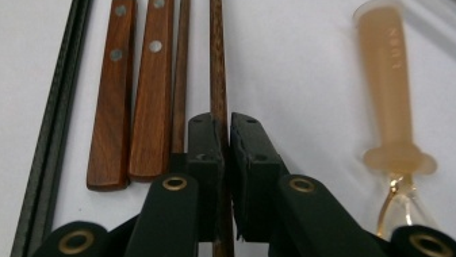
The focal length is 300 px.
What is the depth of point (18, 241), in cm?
11.4
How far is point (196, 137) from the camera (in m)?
0.082
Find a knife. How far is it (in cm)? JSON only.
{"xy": [150, 125], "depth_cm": 12.2}
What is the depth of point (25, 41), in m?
0.154
